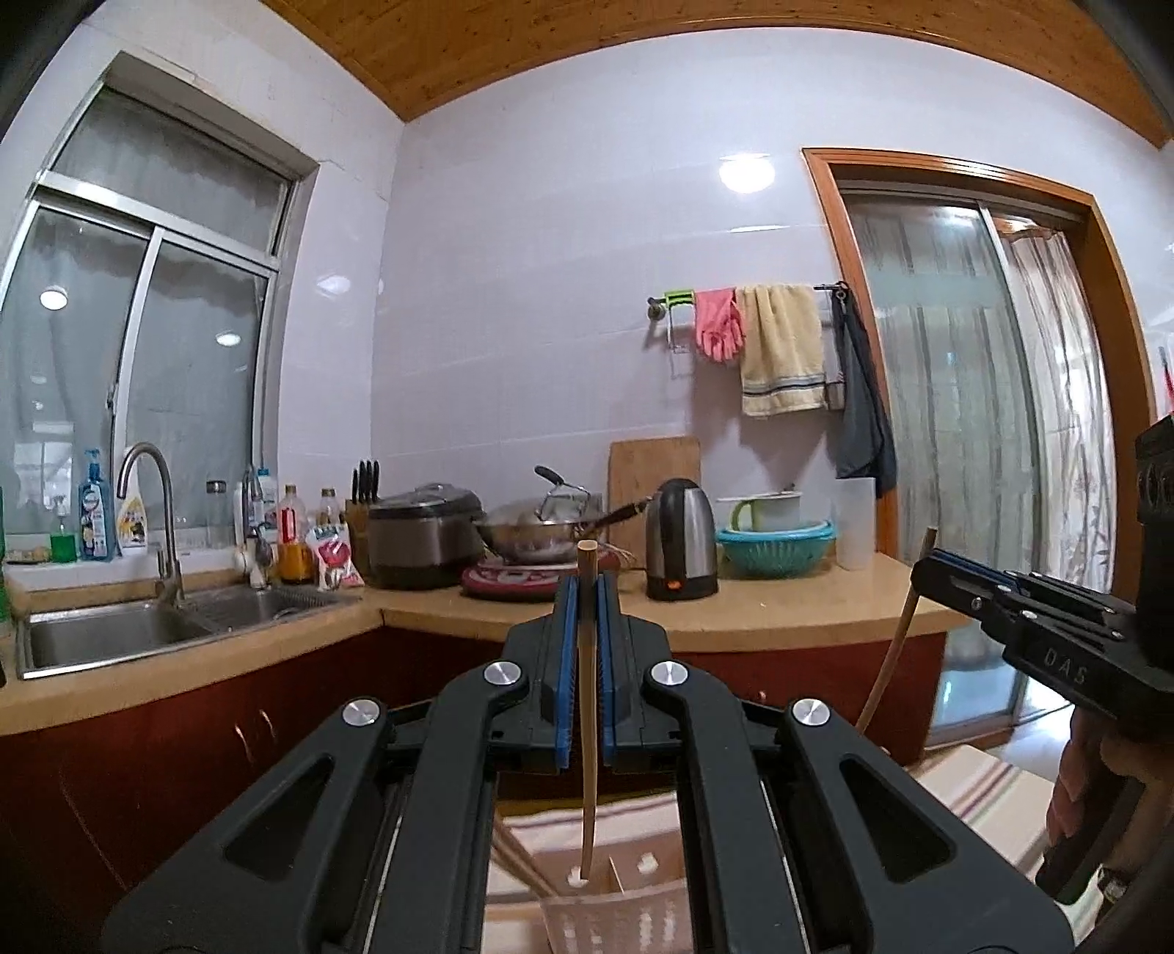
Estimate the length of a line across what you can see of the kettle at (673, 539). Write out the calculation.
Real size ~ 13.6 cm
Opposite edges: (646, 540), (714, 538)
Apparent size = sqrt((714 - 646)**2 + (540 - 538)**2) = 68 px
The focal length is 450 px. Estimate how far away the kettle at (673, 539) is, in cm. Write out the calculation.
Distance = focal length * real size / apparent size = 450 * 13.6 / 68 = 90.0 cm
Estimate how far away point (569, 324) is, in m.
1.36
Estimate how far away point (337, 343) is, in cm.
144.5
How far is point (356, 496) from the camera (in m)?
1.20
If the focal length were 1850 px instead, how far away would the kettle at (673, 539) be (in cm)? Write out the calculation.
Distance = focal length * real size / apparent size = 1850 * 13.6 / 68 = 370.0 cm
